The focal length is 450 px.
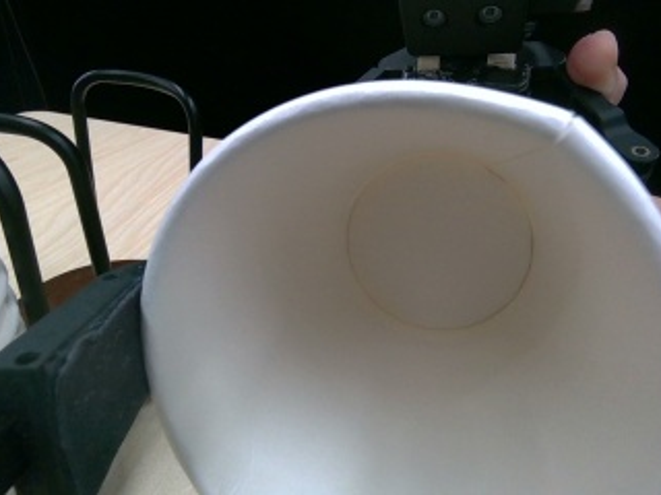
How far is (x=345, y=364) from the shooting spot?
0.092m

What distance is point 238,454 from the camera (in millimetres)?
76

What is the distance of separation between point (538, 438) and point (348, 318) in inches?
1.61

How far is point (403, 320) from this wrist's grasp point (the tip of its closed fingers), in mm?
18

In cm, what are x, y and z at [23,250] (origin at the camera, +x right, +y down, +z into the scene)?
(-9.2, 0.1, 13.3)

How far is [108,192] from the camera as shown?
0.389 metres

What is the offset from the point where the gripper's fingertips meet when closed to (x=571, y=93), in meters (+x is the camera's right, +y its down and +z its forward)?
(0.083, -0.067, 0.058)

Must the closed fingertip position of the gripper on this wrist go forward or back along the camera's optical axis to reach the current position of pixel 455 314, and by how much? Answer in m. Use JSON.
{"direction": "back", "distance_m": 0.018}

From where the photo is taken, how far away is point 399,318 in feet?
0.329

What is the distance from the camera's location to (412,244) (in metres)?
0.092

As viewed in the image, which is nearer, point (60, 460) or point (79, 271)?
point (60, 460)

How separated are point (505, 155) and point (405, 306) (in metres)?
0.045

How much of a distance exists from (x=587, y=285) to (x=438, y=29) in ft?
0.455

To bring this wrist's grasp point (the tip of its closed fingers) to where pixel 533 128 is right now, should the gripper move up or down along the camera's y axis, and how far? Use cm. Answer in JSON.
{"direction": "up", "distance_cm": 2.1}

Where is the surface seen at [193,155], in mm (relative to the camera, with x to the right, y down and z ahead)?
(-68, -46, 223)

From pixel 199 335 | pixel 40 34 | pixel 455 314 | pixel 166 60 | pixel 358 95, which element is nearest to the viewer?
pixel 358 95

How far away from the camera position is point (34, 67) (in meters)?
1.182

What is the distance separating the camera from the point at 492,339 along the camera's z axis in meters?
0.089

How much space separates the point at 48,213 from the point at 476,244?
0.361m

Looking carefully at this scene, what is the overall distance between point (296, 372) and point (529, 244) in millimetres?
51

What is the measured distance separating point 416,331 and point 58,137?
13.2 centimetres

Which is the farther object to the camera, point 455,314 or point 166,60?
point 166,60

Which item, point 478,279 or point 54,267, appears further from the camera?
point 54,267

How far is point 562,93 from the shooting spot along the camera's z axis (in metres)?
0.175

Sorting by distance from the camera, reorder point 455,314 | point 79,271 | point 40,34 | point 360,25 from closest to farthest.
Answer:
point 455,314, point 79,271, point 360,25, point 40,34

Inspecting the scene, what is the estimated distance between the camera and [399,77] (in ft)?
0.642

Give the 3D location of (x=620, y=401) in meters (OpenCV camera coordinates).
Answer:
(0.040, 0.021, 0.061)
